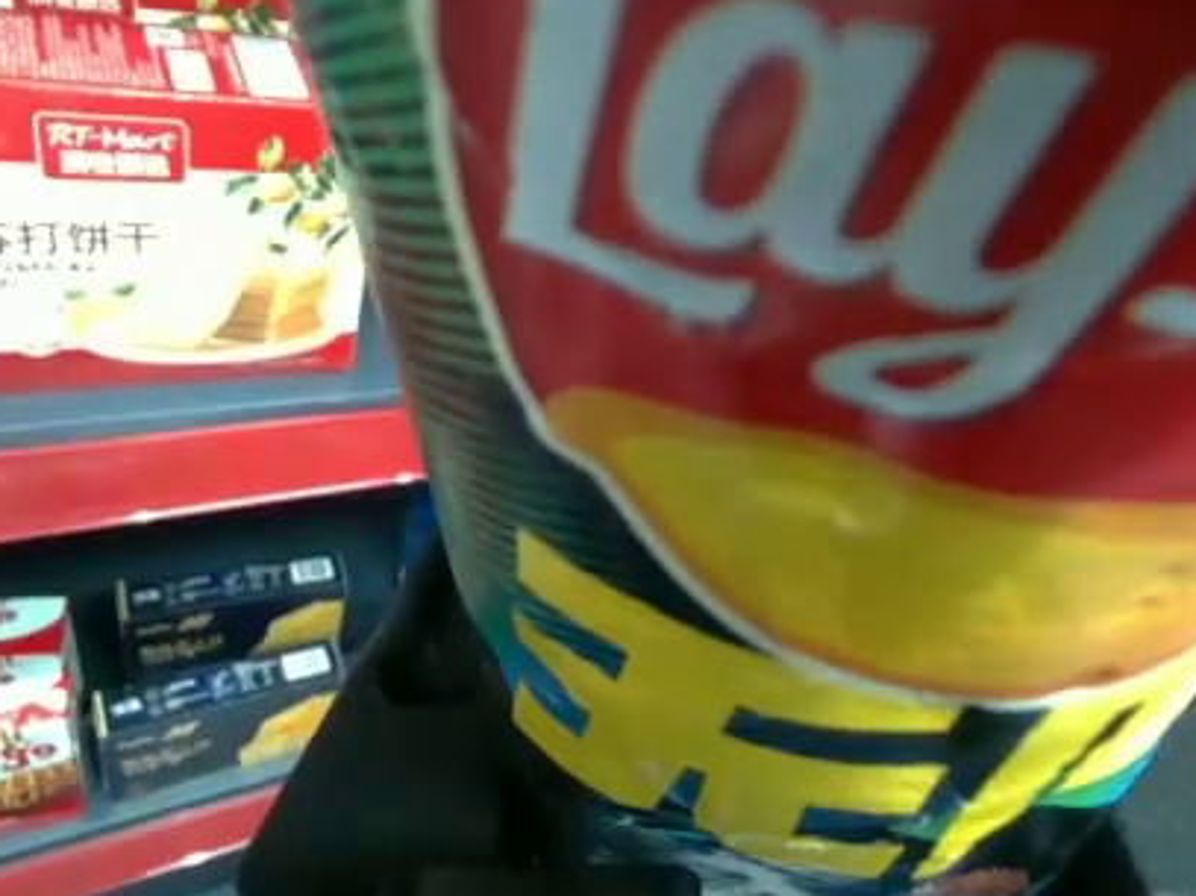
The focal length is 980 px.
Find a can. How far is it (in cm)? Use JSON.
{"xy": [971, 254], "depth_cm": 4.2}
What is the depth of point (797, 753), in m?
0.064
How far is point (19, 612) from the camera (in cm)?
61.8
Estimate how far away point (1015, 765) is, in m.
0.065
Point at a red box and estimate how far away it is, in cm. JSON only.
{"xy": [63, 198], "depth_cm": 36.1}
